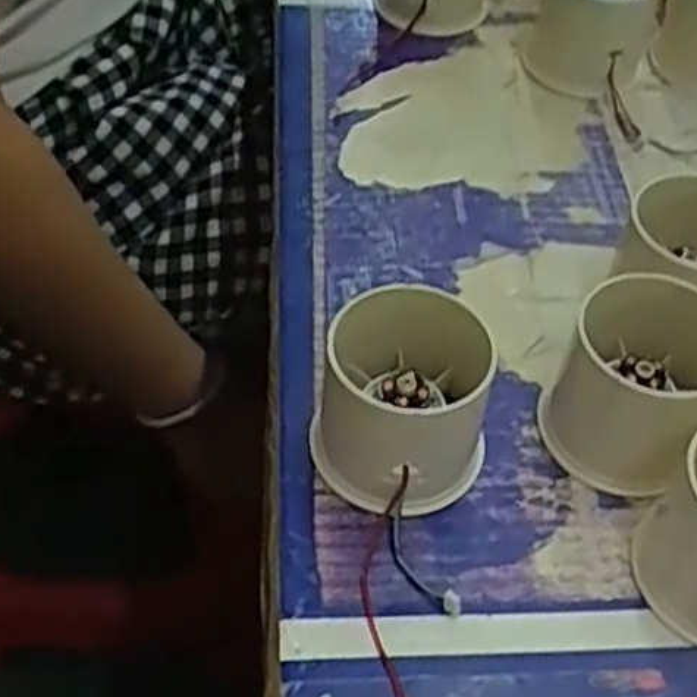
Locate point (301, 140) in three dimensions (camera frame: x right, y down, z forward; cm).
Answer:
(-2.0, -8.9, 44.0)

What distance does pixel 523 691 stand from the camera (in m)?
0.288

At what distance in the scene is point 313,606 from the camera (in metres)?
0.303

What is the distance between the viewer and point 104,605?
932 mm

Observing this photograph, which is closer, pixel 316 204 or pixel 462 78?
pixel 316 204

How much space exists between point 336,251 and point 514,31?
0.181m

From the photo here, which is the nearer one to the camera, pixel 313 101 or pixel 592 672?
pixel 592 672

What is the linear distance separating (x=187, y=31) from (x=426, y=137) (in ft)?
0.848

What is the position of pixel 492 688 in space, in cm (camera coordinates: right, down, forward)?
(4.1, 9.6, 28.7)

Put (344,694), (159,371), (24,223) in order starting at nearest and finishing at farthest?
(344,694) < (24,223) < (159,371)

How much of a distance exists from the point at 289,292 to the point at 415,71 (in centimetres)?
16.0

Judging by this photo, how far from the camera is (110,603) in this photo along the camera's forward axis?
92.8cm

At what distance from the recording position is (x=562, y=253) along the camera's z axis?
0.406m

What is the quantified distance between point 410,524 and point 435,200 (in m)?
0.157

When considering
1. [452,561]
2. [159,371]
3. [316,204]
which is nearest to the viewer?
[452,561]

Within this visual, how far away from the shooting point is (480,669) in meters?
0.292

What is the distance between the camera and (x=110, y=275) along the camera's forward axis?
0.584 m

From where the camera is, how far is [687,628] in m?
0.299

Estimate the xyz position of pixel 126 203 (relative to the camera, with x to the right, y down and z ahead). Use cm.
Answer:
(-12.2, -8.0, 56.8)

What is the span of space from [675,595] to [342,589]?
9.9 centimetres

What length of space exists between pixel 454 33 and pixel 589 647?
1.043ft

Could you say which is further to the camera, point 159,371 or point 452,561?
point 159,371

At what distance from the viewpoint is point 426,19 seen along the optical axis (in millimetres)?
495
